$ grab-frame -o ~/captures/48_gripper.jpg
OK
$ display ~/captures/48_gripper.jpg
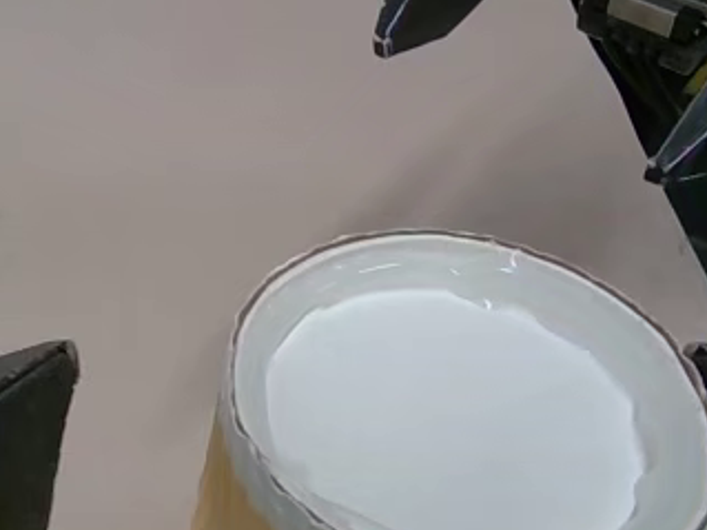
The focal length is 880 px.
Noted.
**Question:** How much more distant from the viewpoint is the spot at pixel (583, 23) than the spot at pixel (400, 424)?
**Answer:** 6.1 inches.

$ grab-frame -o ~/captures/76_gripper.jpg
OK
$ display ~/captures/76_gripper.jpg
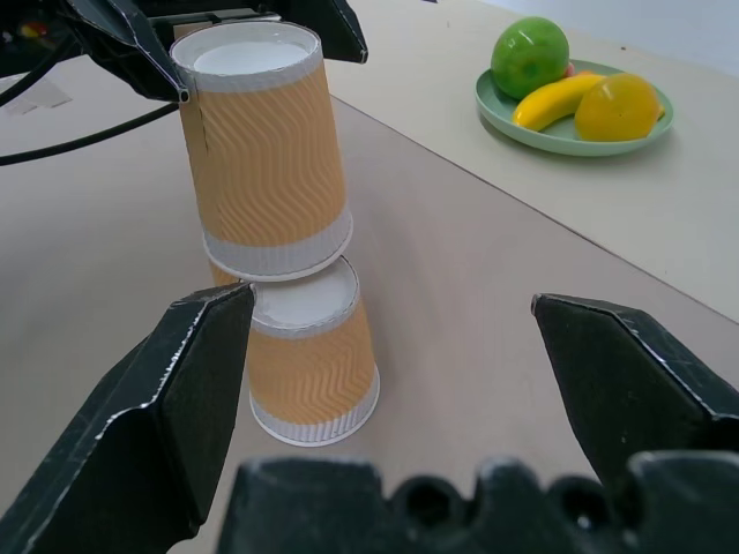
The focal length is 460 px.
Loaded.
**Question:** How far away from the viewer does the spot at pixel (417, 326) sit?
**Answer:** 11.7 inches.

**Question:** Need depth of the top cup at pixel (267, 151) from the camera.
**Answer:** 6.3 inches.

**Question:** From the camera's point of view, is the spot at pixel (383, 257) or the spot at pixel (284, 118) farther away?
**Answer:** The spot at pixel (383, 257).

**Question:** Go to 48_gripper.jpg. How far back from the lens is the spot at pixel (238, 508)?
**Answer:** 3.5 inches.

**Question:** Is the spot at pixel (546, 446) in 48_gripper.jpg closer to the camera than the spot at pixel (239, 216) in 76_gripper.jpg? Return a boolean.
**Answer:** True

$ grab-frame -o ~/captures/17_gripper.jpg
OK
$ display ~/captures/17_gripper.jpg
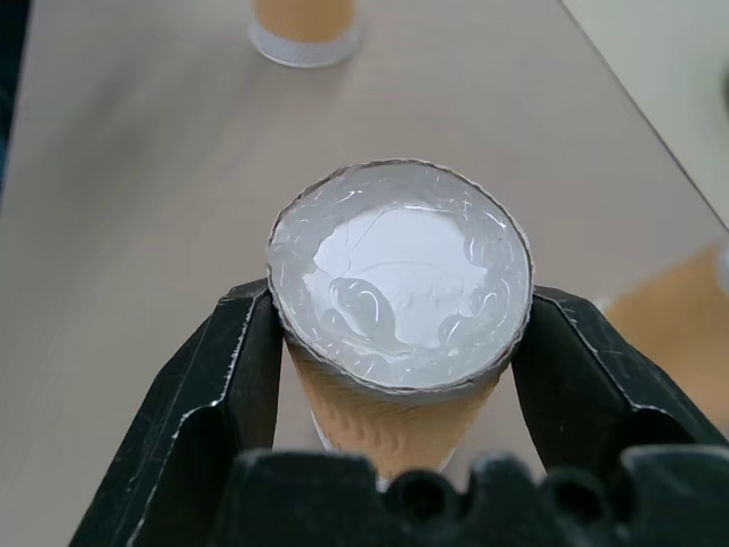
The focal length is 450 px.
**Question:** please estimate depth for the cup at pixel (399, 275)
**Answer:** 3.6 inches.

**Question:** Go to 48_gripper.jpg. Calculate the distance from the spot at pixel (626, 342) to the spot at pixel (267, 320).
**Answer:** 1.7 inches.

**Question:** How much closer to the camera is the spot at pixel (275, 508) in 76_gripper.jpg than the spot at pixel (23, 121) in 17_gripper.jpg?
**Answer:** 8.5 inches.

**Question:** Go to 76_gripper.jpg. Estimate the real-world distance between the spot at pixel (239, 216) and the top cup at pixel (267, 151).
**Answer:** 1.2 inches.

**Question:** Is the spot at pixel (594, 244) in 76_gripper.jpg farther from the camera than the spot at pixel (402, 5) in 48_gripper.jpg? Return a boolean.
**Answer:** True

